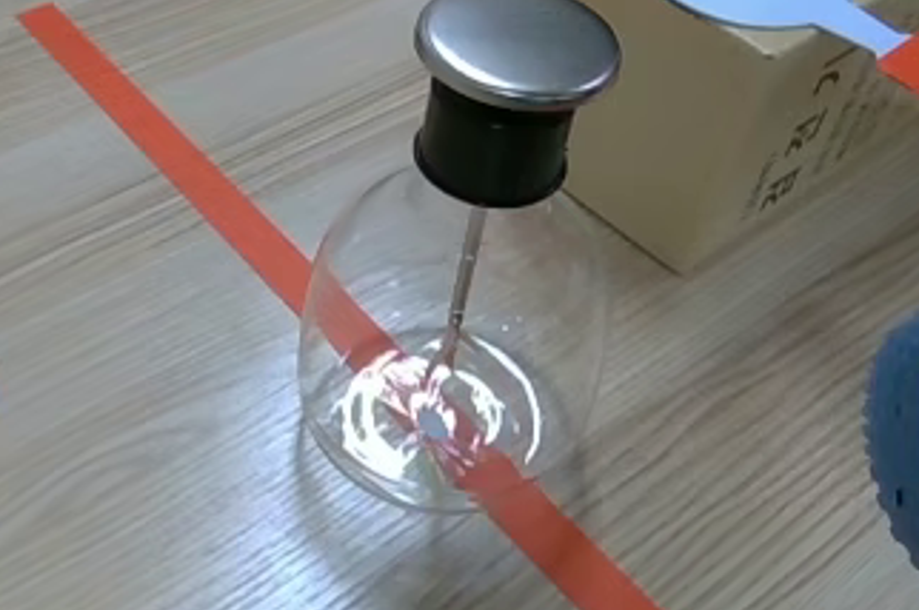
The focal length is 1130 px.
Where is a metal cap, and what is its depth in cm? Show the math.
Location: (520, 47)
Opposite edges: (418, 47), (617, 47)
Size in pixels = 617 - 418 = 199 px
Real size: about 4.8 cm
Depth = focal length * real size / size in pixels = 1130 * 4.8 / 199 = 27.3 cm
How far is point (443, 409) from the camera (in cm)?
32.7
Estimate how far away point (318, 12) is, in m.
0.533
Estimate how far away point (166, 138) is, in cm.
47.0
